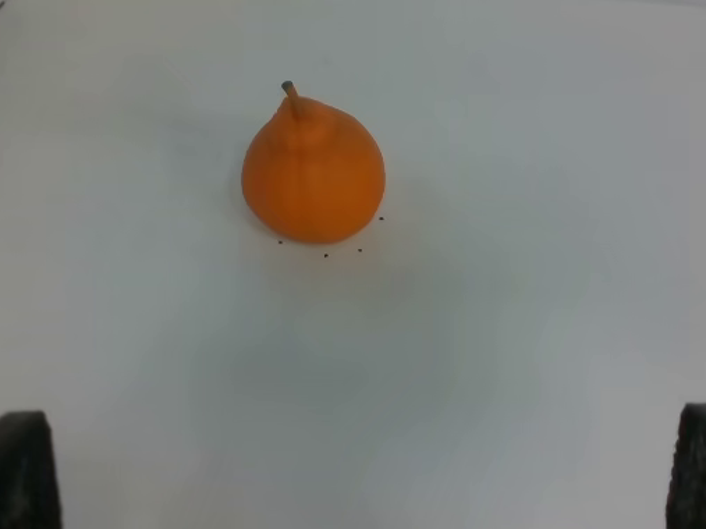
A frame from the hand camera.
Quick one: depth of the point at (372, 66)? -> 61.2 centimetres.
Quick one: depth of the point at (617, 480)? -> 40.7 centimetres.
Quick one: depth of the point at (311, 409)? -> 42.5 centimetres.
Quick one: depth of the point at (16, 382)? -> 42.9 centimetres.
Quick one: depth of the point at (468, 59)? -> 62.0 centimetres.
Quick one: depth of the point at (389, 213)? -> 51.7 centimetres.
From the point at (617, 480), how far is the point at (468, 59)? -> 33.3 centimetres.
How far from the camera would you say the point at (518, 393) is? -> 43.6 centimetres.
